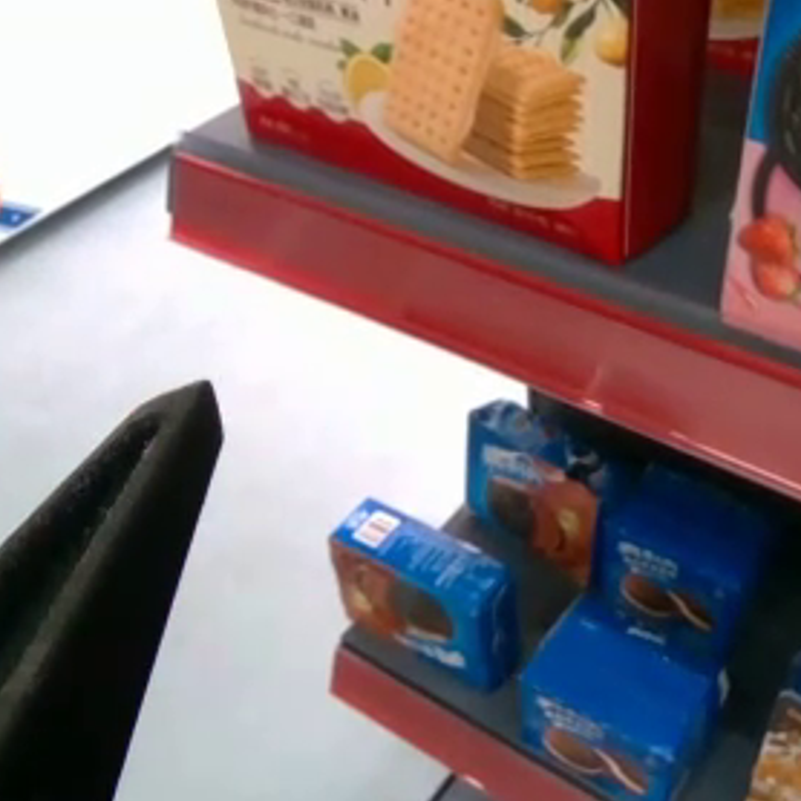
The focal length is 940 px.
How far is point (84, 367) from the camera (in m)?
1.64
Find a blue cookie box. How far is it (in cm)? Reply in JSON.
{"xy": [442, 566], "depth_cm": 62.8}
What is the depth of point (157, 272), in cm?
182.5
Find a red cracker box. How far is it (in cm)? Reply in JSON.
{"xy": [482, 73], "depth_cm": 31.3}
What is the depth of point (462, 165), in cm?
34.4
